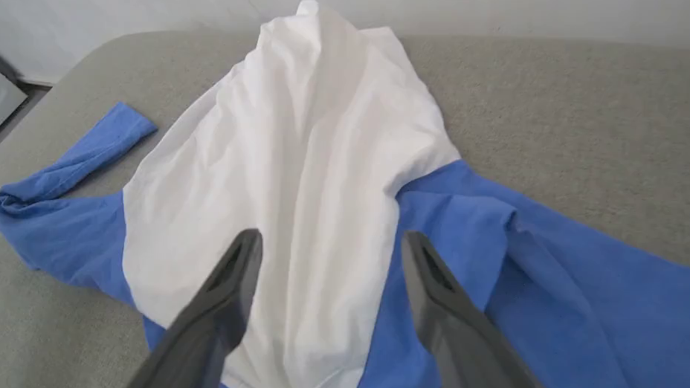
### Quick one: the point at (197, 0) or the point at (383, 152), which is farther out from the camera? Use a full sentence.
Of the point at (383, 152) and the point at (197, 0), the camera is farther from the point at (197, 0).

### The point at (290, 221): less than 0.4 m from camera? Return a boolean.
True

### What's the depth of the point at (6, 85) in this frame? Use a full sentence.
The depth of the point at (6, 85) is 1.361 m.

### I'm trying to tell which is farther from the camera, the point at (372, 207) or the point at (486, 281). Use a full sentence.
Between the point at (372, 207) and the point at (486, 281), the more distant from the lens is the point at (372, 207).

### Depth reading at the point at (610, 226)? Use a full sentence.
In this image, the depth of the point at (610, 226) is roughly 0.214 m.

### I need the actual distance from the point at (372, 207) to the point at (486, 281), not the on-screen one. Use a full sentence.
The vector from the point at (372, 207) to the point at (486, 281) has a length of 0.086 m.

### Estimate the distance that separates the point at (197, 0) and the point at (290, 221). Use a full sentence.
The estimated distance from the point at (290, 221) to the point at (197, 0) is 0.569 m.

